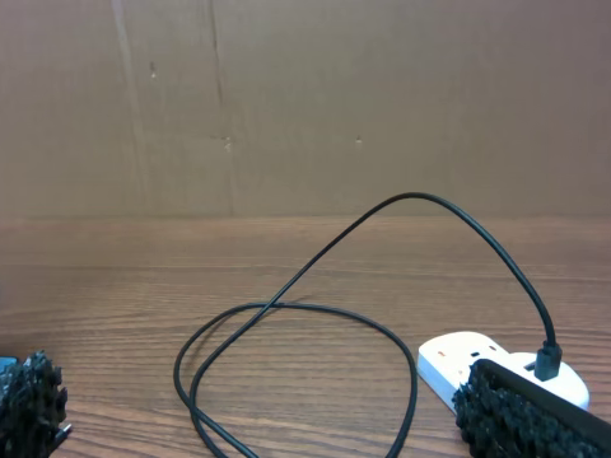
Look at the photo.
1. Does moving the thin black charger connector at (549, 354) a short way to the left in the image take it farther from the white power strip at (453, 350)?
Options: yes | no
no
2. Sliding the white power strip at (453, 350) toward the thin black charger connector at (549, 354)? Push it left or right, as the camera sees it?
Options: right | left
right
